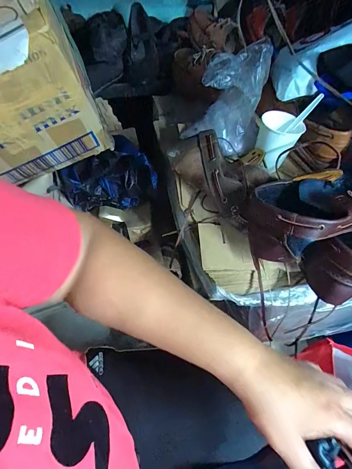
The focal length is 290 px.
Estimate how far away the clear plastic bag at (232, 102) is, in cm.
51.8
